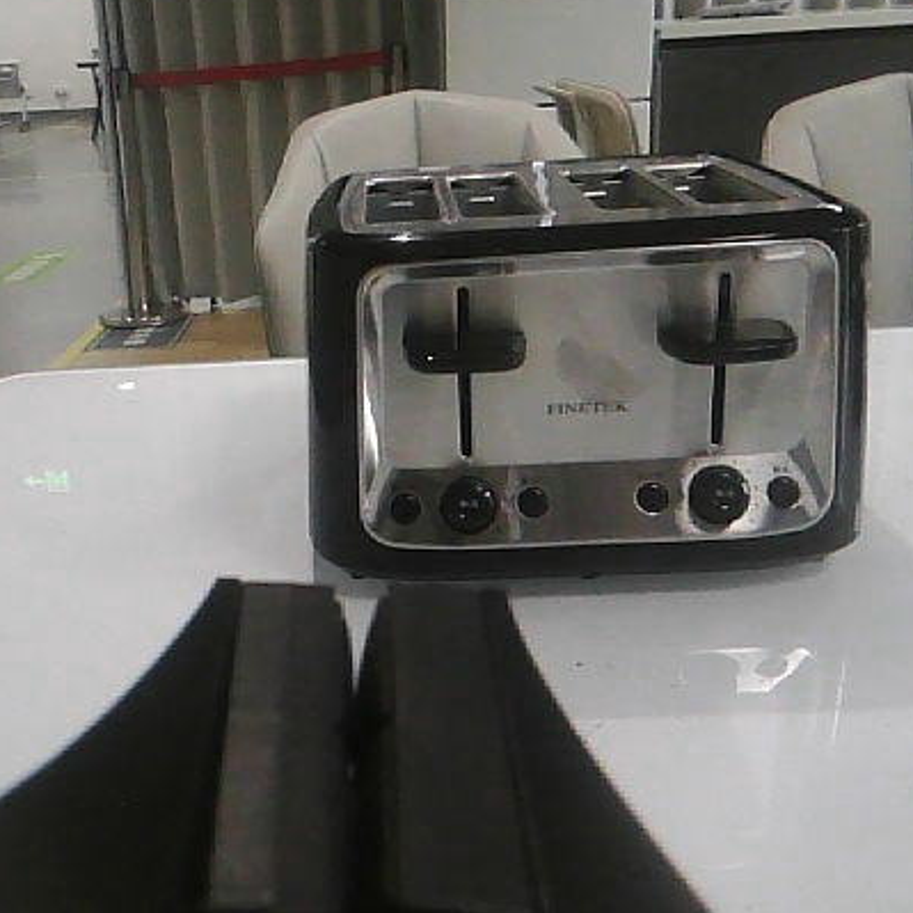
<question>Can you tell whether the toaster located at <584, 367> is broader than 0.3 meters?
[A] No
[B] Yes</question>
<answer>A</answer>
